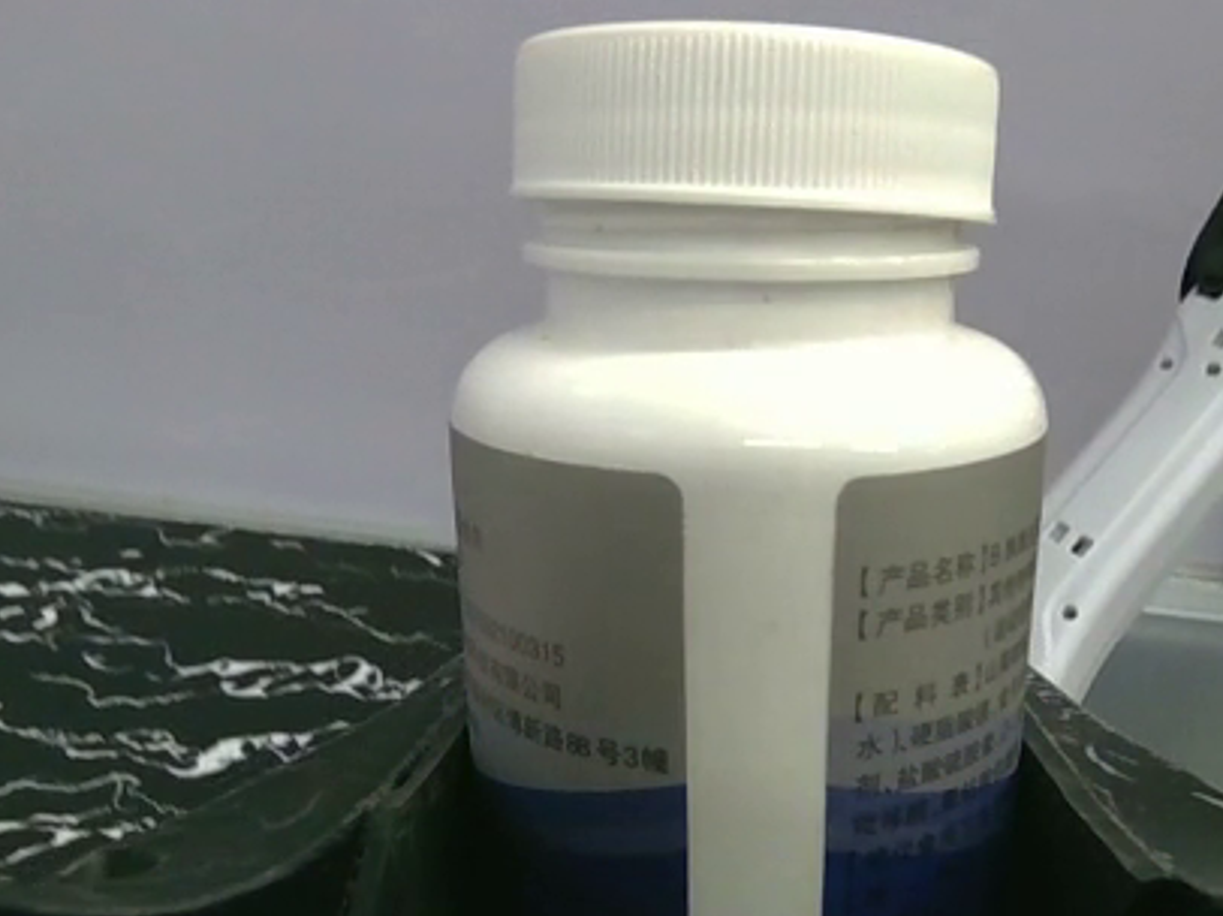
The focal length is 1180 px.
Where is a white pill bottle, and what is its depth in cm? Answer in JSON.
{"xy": [748, 468], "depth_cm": 8.0}
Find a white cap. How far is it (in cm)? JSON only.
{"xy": [697, 112], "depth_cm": 7.9}
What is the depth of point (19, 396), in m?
0.743
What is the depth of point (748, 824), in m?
0.087
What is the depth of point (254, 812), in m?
0.087
